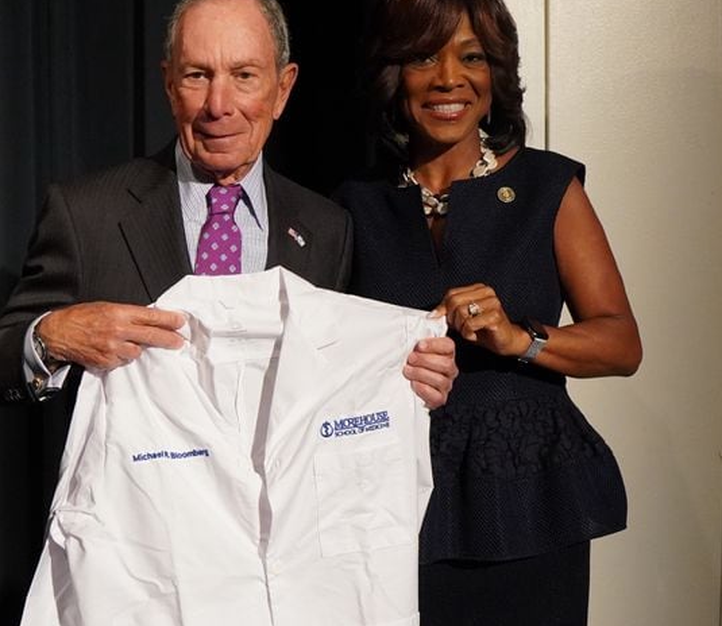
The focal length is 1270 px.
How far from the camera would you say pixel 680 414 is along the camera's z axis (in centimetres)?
262

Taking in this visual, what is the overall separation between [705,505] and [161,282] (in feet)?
4.53

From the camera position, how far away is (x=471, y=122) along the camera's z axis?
75.4 inches

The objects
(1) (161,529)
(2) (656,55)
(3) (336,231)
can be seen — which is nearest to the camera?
(1) (161,529)

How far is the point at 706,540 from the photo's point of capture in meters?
2.63

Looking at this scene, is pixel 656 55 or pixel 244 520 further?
pixel 656 55

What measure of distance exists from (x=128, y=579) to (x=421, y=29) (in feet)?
2.92

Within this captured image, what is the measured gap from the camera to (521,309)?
6.17 feet

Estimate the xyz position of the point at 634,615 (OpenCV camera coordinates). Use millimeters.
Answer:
(563, 623, 2595)

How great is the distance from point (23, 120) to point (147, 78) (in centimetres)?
29

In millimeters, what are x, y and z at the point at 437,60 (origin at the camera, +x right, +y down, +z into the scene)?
(114, -376, 1899)

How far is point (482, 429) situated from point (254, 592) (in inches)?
16.5

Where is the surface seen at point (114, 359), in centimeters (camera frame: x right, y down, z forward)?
(-32, 6, 163)

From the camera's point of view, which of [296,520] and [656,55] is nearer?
[296,520]

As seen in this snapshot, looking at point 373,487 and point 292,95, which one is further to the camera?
point 292,95

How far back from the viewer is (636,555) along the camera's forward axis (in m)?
2.60

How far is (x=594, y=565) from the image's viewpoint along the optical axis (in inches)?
102

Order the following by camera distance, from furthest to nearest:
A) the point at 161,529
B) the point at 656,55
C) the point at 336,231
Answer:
the point at 656,55, the point at 336,231, the point at 161,529

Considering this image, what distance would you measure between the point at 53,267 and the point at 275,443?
414 mm

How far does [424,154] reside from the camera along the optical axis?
1987 millimetres

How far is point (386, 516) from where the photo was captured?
170 centimetres

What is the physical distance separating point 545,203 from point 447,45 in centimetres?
28

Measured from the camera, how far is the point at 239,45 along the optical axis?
1.77 metres
